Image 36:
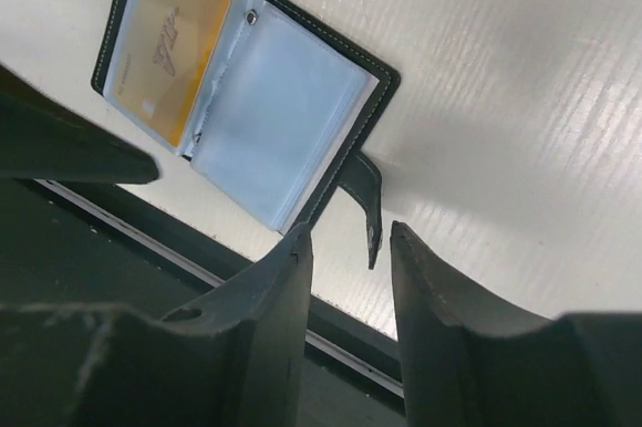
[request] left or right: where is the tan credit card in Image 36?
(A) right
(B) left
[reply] B
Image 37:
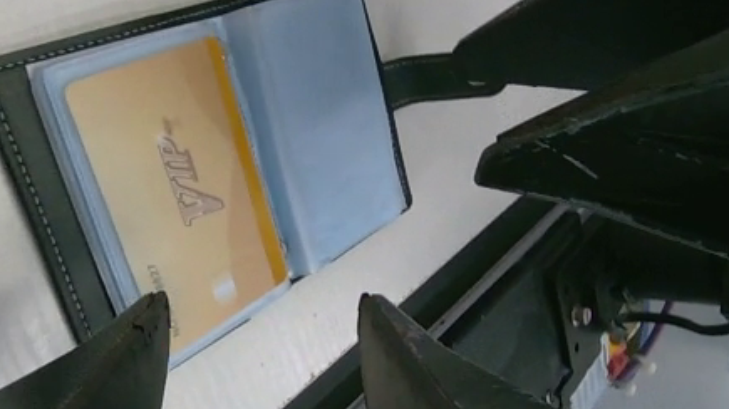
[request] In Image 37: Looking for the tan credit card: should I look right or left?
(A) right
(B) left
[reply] B
